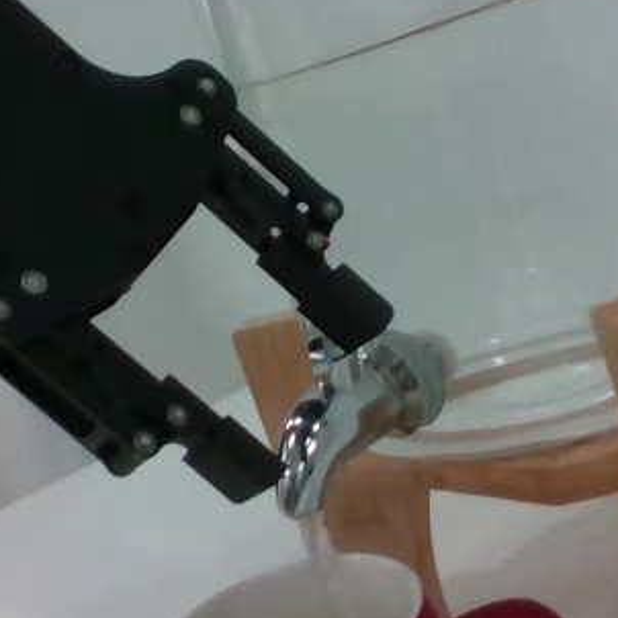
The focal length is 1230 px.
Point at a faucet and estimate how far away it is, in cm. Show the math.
Location: (398, 391)
Edges: (322, 376), (375, 441)
Span in the image = √((375 - 322)² + (441 - 376)²) = 84 px
Real span ≈ 2.6 cm
Depth = focal length × real span / span in the image = 1230 × 2.6 / 84 = 38.1 cm
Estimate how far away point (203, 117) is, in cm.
29.0
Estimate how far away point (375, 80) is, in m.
0.37
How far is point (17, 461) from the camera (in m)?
1.44
